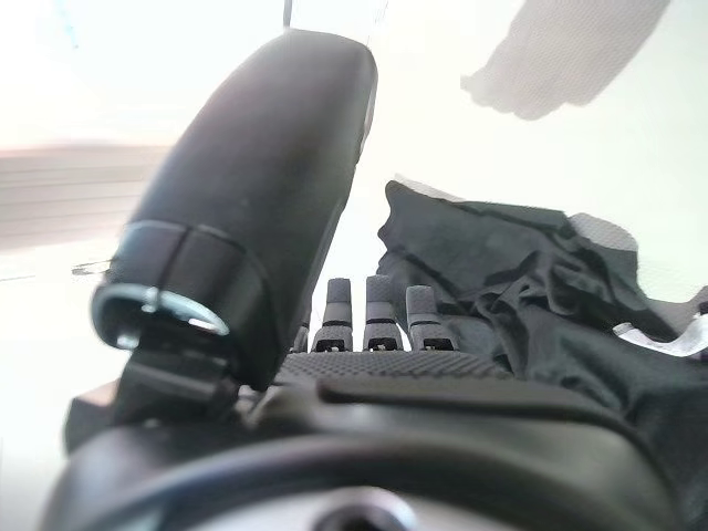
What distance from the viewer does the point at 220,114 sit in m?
0.06

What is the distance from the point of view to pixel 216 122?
5.8 cm

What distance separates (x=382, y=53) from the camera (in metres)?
0.59

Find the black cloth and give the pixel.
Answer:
[520,278]

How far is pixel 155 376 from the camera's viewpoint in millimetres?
45

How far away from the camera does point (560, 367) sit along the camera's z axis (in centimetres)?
27.6

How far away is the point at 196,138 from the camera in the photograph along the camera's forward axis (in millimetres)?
56

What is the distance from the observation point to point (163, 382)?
4.5 cm

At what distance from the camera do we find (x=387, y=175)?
593mm
